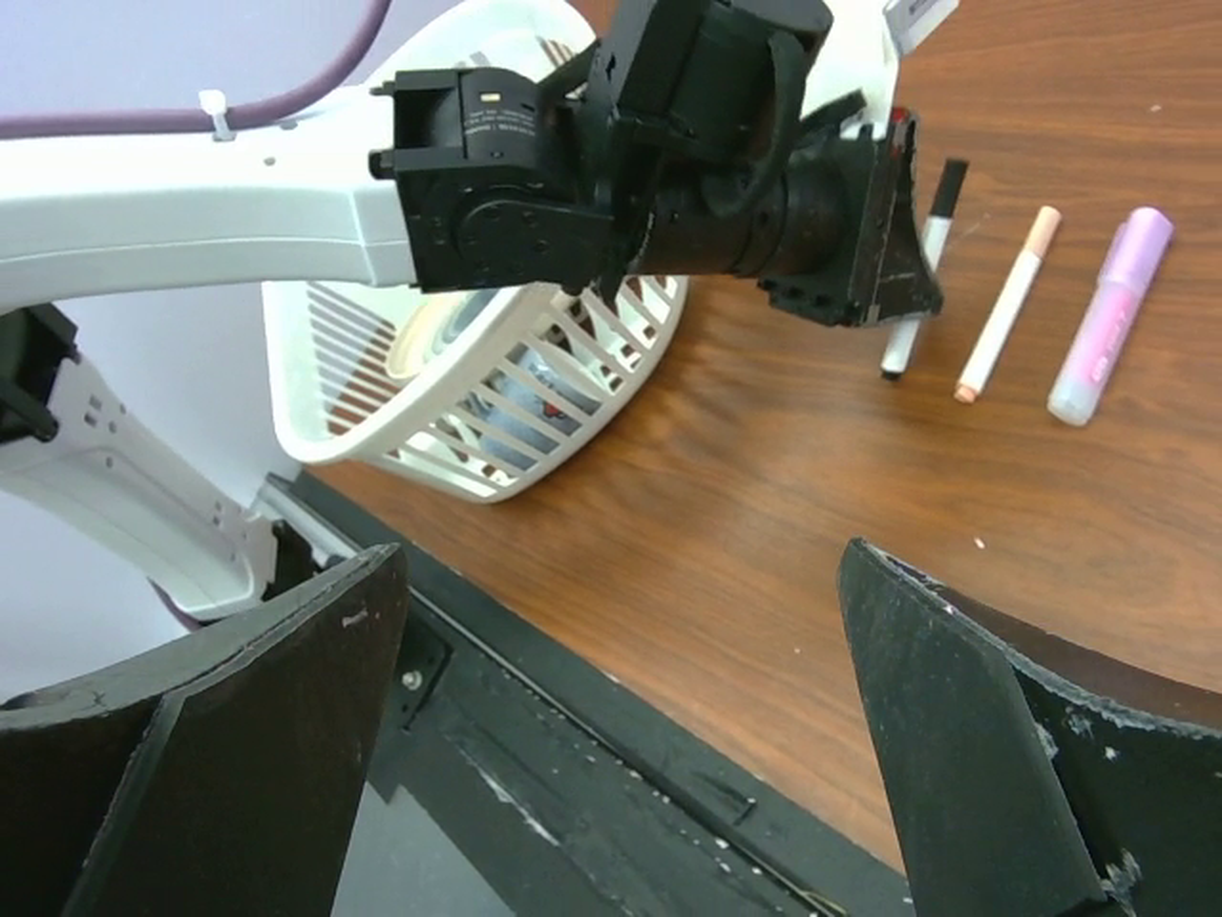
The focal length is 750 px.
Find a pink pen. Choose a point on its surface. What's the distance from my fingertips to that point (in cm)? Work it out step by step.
Where the fingertips would meet: at (619, 561), depth ≈ 14.9 cm
Pink pen: at (1142, 237), depth ≈ 37.5 cm
Forward = object depth − fingertip depth = 37.5 − 14.9 = 22.6 cm
Right of the fingertips ≈ 26.2 cm
Down from the fingertips ≈ -13.5 cm
Straight-line distance = √(forward² + right² + down²) = √(22.6² + 26.2² + (-13.5)²) = 37.1 cm
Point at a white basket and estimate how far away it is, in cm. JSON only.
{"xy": [489, 409], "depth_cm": 51.0}
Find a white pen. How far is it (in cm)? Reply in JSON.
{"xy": [1028, 262], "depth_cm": 41.7}
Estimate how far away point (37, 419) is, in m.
0.327
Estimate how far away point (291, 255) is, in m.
0.278
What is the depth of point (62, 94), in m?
0.606
